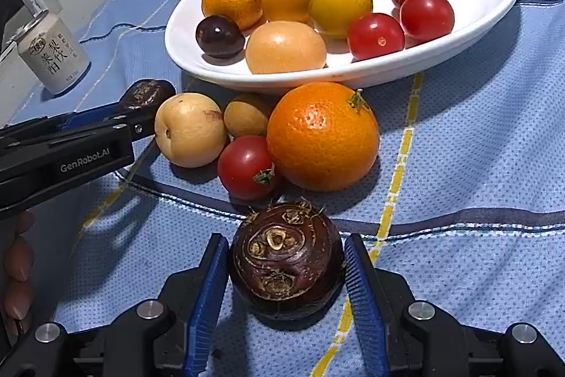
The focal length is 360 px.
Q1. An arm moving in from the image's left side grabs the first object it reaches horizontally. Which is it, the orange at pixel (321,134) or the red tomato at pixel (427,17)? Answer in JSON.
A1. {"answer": "the orange"}

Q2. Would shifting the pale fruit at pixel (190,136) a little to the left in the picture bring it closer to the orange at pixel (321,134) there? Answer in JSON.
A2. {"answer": "no"}

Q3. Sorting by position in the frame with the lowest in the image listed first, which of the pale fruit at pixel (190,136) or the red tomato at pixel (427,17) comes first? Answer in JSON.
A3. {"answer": "the pale fruit"}

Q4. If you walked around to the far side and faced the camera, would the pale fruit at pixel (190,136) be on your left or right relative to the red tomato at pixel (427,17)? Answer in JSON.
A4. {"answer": "right"}

